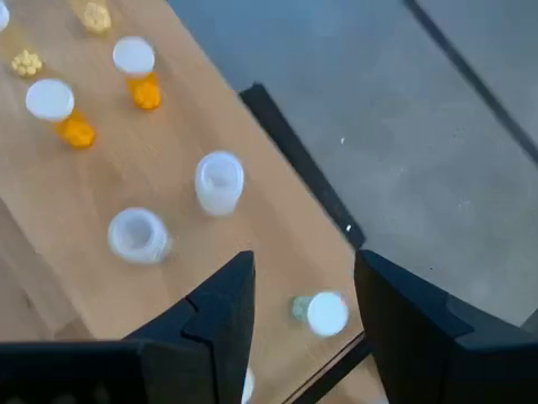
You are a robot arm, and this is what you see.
[request] fingertips to the greenish bottle at [319, 312], full move in tool frame pls
Answer in a sentence.
[reply] Seen from the gripper's frame, the fingertips reach the greenish bottle at [319, 312] by moving 1.6 cm to the right, 8.8 cm down and 9.2 cm forward.
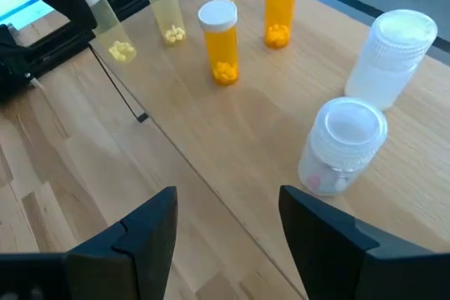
[request] fingertips to the white-capped orange bottle, full move in tool frame pls
Answer in a sentence.
[reply] Seen from the gripper's frame, the fingertips reach the white-capped orange bottle by moving 0.2 cm to the left, 6.1 cm up and 10.8 cm forward.
